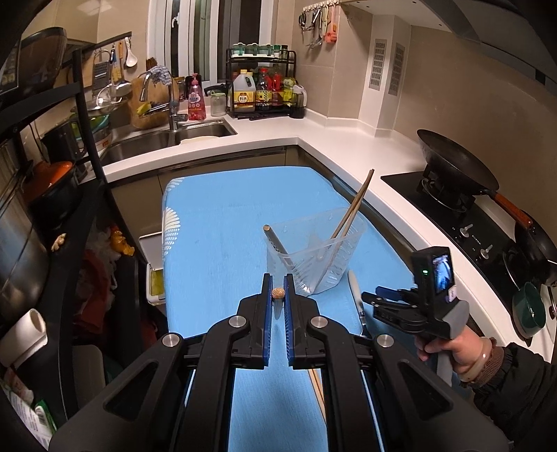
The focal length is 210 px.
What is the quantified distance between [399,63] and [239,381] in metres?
1.319

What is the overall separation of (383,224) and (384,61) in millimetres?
844

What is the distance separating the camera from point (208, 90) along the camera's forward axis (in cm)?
105.1

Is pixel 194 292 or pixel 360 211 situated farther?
pixel 360 211

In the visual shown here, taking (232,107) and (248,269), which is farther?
(232,107)

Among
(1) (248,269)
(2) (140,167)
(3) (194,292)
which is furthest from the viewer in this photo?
(2) (140,167)

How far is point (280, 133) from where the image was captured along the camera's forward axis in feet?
2.857

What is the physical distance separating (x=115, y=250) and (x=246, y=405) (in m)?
0.848

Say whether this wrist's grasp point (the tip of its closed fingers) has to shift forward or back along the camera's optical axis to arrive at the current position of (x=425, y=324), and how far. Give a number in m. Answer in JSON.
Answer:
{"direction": "forward", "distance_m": 0.065}

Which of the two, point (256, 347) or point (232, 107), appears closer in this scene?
point (256, 347)

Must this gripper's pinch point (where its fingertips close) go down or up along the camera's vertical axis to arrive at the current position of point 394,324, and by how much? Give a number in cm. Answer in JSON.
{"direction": "down", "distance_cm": 9.2}

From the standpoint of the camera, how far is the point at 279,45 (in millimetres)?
912

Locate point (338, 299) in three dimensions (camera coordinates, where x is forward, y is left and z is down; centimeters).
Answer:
(37.4, -11.1, 13.8)

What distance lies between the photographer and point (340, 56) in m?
0.747

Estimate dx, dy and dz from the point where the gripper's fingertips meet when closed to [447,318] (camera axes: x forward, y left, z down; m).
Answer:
(0.045, -0.198, 0.074)

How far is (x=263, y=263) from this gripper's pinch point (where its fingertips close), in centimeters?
30.3

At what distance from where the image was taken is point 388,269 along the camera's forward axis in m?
0.429

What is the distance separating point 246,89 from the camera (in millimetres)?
974

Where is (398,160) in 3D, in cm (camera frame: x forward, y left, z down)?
(77.5, -50.8, -28.0)

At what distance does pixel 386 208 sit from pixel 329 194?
6.85 inches

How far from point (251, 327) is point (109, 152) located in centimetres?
124.1

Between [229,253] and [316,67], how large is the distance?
40.94 inches

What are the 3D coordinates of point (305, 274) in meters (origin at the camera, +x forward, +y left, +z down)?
(0.313, -0.039, 0.072)

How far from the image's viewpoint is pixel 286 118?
1.099m

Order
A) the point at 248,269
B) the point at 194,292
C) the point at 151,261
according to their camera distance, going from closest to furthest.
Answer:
the point at 194,292 < the point at 248,269 < the point at 151,261

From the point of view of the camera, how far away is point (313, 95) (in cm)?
100.0

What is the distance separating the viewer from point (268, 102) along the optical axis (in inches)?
42.30
